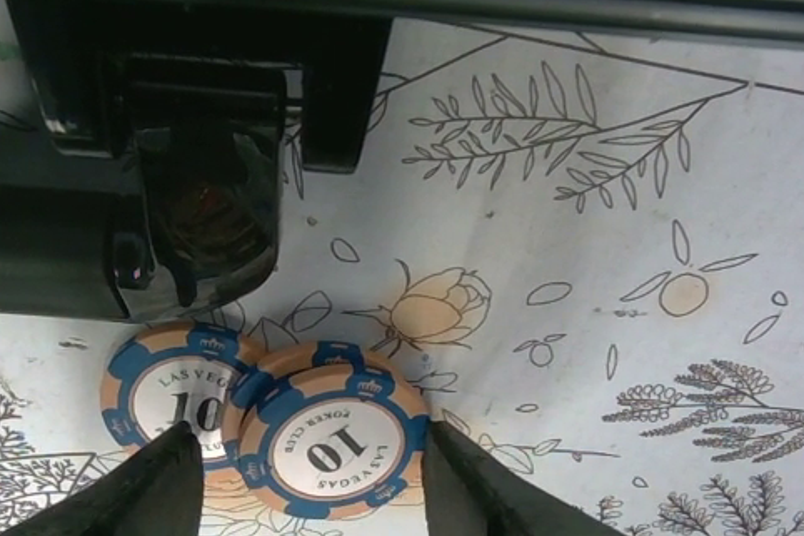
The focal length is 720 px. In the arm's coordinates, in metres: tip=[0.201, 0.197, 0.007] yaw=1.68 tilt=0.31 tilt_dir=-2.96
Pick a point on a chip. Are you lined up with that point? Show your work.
Chip: pixel (336, 426)
Where the gripper would land: (311, 435)
Error right in the picture: about 0.005 m
Error up in the picture: about 0.007 m
Picture right, in the arm's axes = (cos(yaw), sin(yaw)) = (cos(1.68), sin(1.68)) = (-0.109, 0.994)
Picture up, in the arm's axes = (-sin(yaw), cos(yaw)) = (-0.994, -0.109)
Move = error right * picture right + error up * picture up = 0.005 * (-0.109, 0.994) + 0.007 * (-0.994, -0.109) = (-0.008, 0.004) m
Goal = tip + move = (0.201, 0.197) + (-0.008, 0.004) = (0.193, 0.201) m
Distance to move = sqrt((-0.008)^2 + 0.004^2) = 0.009 m
Lined up (within 0.02 m)? 0.009 < 0.02, so yes
